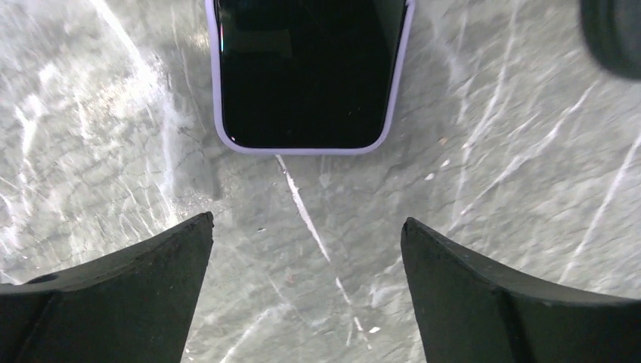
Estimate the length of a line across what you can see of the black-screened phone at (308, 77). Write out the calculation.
Physical size ≈ 7.8 cm
Edge pixels: (212, 77), (400, 77)
Size in pixels = 400 − 212 = 188 px
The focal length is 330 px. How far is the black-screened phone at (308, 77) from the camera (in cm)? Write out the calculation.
Distance = focal length × physical size ÷ size in pixels = 330 × 7.8 ÷ 188 = 13.7 cm
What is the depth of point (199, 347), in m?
0.210
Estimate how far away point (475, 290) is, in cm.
7.8
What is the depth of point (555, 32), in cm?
14.8
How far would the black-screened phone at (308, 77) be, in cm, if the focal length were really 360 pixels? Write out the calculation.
Distance = focal length × physical size ÷ size in pixels = 360 × 7.8 ÷ 188 = 14.9 cm
